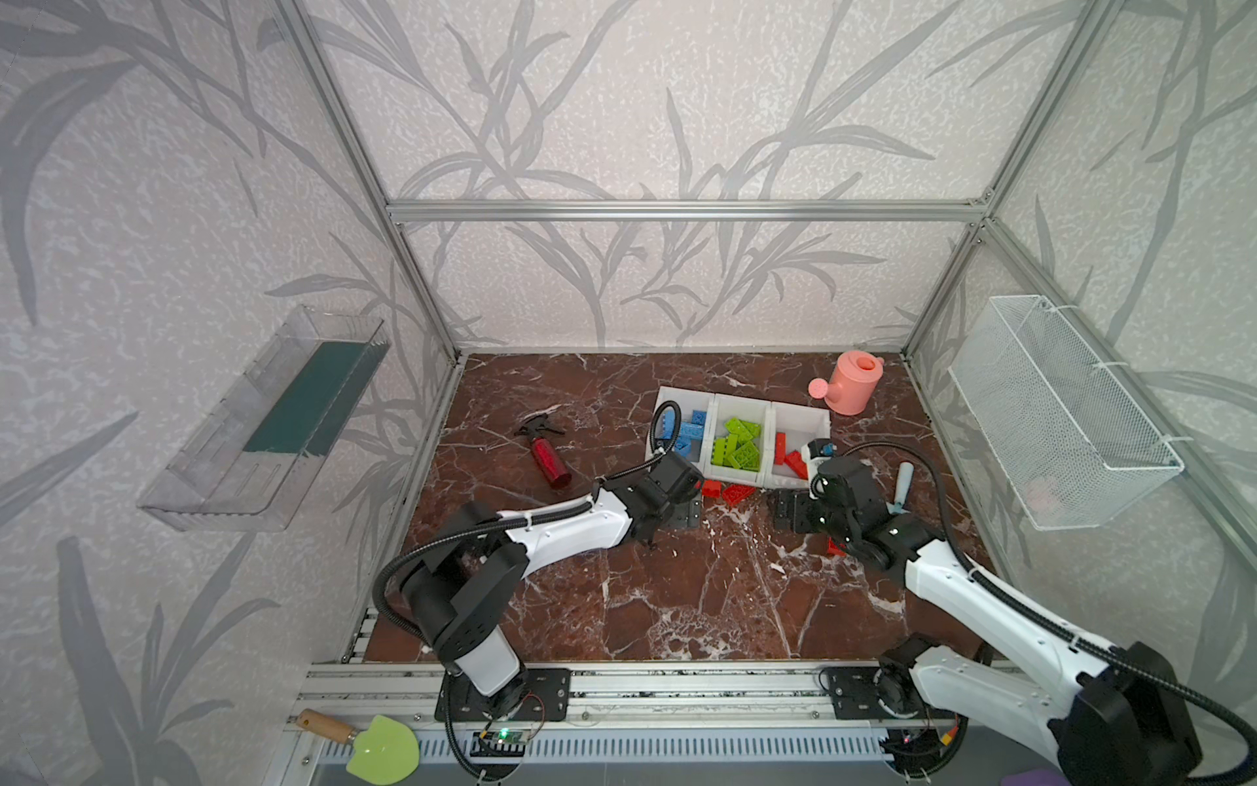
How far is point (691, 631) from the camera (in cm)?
81.3
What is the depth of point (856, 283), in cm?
113.0
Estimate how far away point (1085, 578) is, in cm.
77.0
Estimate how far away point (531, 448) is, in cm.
101.4
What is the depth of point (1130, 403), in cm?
66.0
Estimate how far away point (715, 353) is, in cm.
124.9
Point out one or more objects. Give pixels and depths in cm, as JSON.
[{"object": "red lego", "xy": [780, 444], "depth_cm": 101.4}, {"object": "green lego near bottle", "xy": [719, 445], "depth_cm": 101.7}, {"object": "green lego", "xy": [735, 426], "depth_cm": 105.8}, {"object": "green lego", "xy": [732, 459], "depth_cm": 96.8}, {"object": "green lego", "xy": [747, 456], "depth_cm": 98.2}, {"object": "red lego by bin", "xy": [733, 495], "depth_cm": 95.3}]
